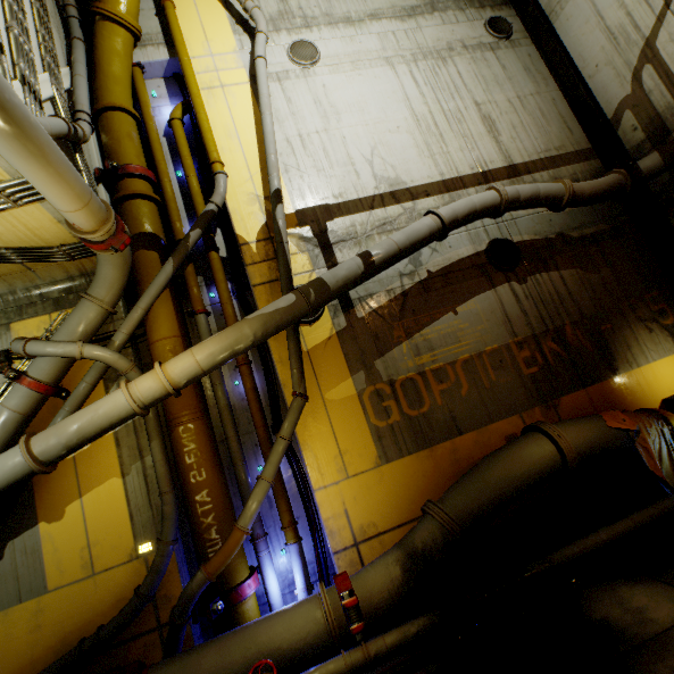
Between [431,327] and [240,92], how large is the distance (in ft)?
22.9

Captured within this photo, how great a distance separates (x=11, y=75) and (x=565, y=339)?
10456mm

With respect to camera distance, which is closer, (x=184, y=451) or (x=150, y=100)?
(x=184, y=451)

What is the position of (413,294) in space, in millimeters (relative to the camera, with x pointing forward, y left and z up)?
(7723, -1611, 896)

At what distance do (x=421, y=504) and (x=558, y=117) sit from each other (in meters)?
10.2

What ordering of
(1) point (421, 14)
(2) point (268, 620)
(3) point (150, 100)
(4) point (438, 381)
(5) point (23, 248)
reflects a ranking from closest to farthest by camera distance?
(2) point (268, 620), (5) point (23, 248), (4) point (438, 381), (3) point (150, 100), (1) point (421, 14)

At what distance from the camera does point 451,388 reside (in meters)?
7.34

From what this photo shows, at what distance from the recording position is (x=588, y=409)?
7.66 metres

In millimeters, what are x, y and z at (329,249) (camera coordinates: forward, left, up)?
(7694, 168, 1864)

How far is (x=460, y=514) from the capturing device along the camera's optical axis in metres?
5.55

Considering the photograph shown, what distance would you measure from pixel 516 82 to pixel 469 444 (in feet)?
31.2

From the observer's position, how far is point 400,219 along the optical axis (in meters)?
8.13

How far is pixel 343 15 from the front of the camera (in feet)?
31.0

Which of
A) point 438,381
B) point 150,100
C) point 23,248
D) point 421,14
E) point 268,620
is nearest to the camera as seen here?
point 268,620

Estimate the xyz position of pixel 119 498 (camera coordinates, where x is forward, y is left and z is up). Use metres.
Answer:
(6.00, 3.61, -2.68)

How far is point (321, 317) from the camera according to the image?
7.29 m

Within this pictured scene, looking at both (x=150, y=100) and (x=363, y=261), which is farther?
(x=150, y=100)

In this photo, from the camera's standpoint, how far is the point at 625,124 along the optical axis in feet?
29.1

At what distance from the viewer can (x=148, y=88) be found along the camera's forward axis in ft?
28.0

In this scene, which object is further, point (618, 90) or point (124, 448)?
point (618, 90)

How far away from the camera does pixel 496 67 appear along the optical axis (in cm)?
975

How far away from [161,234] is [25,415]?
3893mm

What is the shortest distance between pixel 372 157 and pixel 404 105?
185cm
